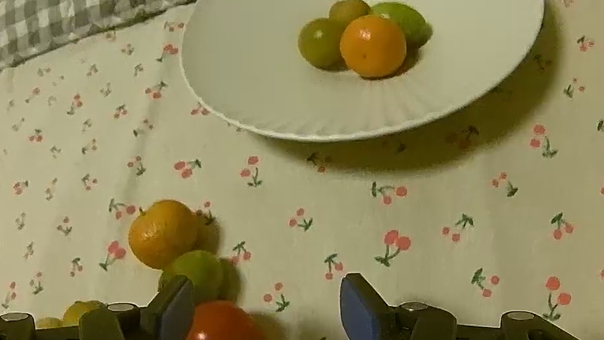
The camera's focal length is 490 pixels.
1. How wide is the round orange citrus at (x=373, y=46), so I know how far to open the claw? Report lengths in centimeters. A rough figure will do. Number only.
4
